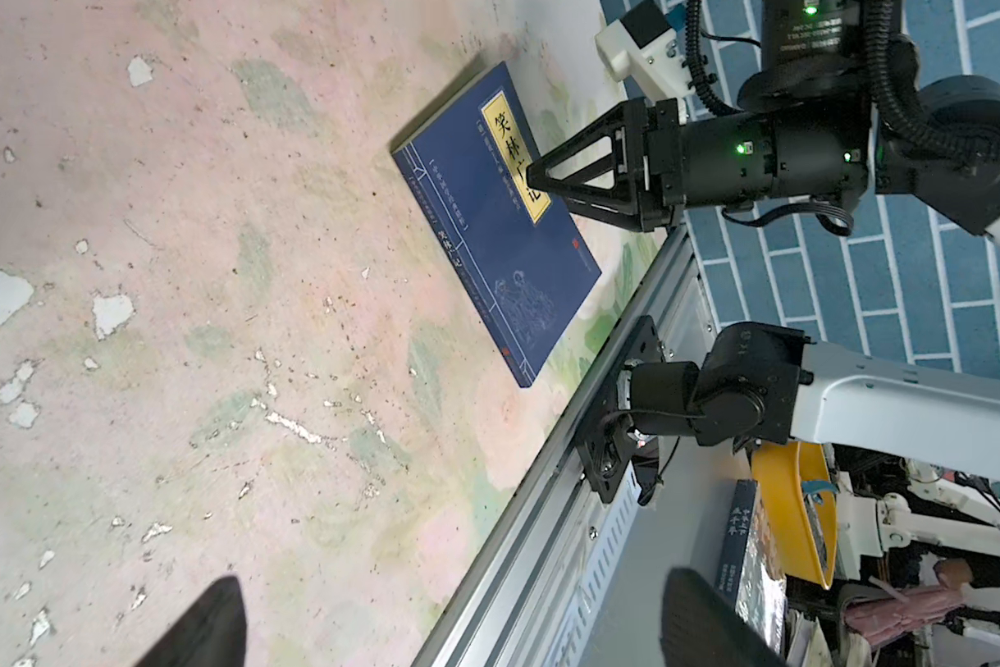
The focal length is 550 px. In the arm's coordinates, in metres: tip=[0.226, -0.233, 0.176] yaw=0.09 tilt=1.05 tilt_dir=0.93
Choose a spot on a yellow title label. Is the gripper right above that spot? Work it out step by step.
Yellow title label: at (498, 113)
Where the gripper would land: (95, 510)
Offset right in the image ≈ 0.221 m
Offset up in the image ≈ 0.229 m
Image right, in the arm's axes = (cos(yaw), sin(yaw)) = (cos(0.09), sin(0.09)) = (0.996, 0.090)
Image up, in the arm's axes = (-sin(yaw), cos(yaw)) = (-0.090, 0.996)
Move = offset right × image right + offset up × image up = 0.221 × (0.996, 0.090) + 0.229 × (-0.090, 0.996) = (0.200, 0.248) m
Target = tip + move = (0.226, -0.233) + (0.200, 0.248) = (0.426, 0.015) m
Length of the move = √(0.200² + 0.248²) = 0.319 m
Lined up (within 0.02 m)? 0.319 ≥ 0.02, so no
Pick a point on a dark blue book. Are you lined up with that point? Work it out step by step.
Dark blue book: at (509, 236)
Where the gripper would land: (95, 510)
Offset right in the image ≈ 0.237 m
Offset up in the image ≈ 0.146 m
Image right, in the arm's axes = (cos(yaw), sin(yaw)) = (cos(0.09), sin(0.09)) = (0.996, 0.090)
Image up, in the arm's axes = (-sin(yaw), cos(yaw)) = (-0.090, 0.996)
Move = offset right × image right + offset up × image up = 0.237 × (0.996, 0.090) + 0.146 × (-0.090, 0.996) = (0.223, 0.167) m
Target = tip + move = (0.226, -0.233) + (0.223, 0.167) = (0.449, -0.066) m
Length of the move = √(0.223² + 0.167²) = 0.279 m
Lined up (within 0.02 m)? 0.279 ≥ 0.02, so no
